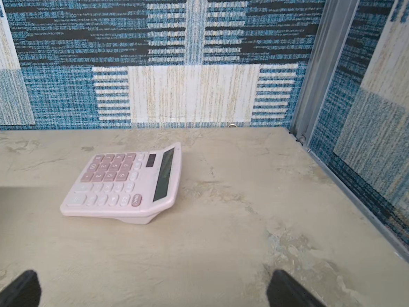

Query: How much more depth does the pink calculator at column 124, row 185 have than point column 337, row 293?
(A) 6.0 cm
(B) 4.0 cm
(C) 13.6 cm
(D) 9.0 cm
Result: (B)
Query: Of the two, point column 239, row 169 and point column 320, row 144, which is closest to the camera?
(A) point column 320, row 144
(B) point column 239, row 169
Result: (B)
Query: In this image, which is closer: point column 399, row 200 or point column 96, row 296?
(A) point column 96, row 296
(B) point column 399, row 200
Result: (A)
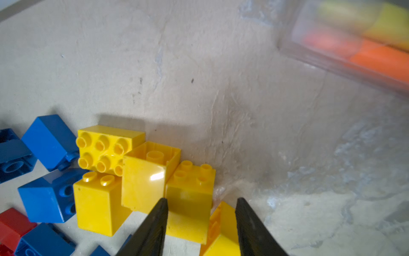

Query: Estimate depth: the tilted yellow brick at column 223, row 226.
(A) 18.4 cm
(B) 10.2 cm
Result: (B)
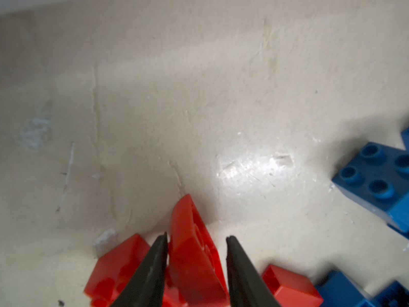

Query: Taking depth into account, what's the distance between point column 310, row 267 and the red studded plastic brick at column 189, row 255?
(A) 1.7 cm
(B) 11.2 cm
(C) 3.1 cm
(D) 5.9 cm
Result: (B)
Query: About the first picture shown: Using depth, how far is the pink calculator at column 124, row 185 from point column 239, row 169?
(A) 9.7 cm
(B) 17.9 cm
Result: (B)
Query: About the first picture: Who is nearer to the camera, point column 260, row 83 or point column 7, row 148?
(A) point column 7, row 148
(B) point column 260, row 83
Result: (A)
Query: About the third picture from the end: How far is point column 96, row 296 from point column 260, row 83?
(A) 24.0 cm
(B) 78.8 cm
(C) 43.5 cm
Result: (C)
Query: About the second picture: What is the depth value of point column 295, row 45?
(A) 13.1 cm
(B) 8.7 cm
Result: (B)
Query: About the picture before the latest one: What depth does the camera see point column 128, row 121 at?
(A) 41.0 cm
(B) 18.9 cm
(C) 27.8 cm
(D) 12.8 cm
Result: (D)
